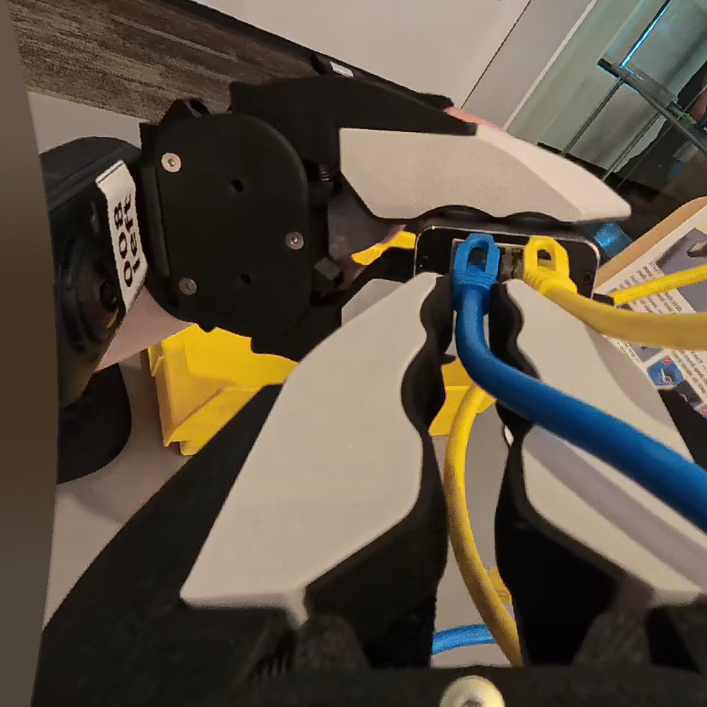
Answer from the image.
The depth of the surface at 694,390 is 47.4 centimeters.
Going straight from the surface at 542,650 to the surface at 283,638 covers 17.8 centimeters.
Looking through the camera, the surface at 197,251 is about 19.6 centimeters away.
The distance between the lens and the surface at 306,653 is 6.2 centimeters.
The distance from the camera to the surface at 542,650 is 20.7 centimeters.
